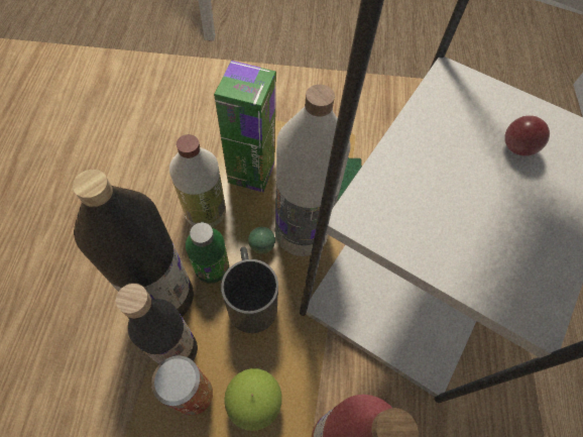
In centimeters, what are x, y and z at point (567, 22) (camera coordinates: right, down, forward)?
(147.1, -104.3, 235.9)

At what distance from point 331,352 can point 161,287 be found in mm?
263

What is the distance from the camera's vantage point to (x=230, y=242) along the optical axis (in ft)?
2.329

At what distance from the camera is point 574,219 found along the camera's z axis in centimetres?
42.1

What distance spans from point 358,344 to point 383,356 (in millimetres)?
38

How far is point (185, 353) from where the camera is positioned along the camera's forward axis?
1.854 feet

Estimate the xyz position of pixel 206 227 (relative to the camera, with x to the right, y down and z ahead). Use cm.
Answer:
(-11.5, 1.2, 58.7)

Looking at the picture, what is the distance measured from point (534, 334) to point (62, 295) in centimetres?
62.2

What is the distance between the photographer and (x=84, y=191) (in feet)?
1.265

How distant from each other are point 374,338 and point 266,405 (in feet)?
0.609

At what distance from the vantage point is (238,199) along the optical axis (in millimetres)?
750

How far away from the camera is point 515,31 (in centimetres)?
230.6

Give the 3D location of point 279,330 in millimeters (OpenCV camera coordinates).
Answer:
(-17, 166, 644)

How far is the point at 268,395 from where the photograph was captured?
1.773 ft

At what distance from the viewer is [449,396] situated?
55.8cm

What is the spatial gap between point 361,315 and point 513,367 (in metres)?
0.255

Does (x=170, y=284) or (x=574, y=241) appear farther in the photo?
(x=170, y=284)

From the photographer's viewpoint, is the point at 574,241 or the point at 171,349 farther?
the point at 171,349

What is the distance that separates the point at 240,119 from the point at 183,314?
296 mm

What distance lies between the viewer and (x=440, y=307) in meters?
0.655
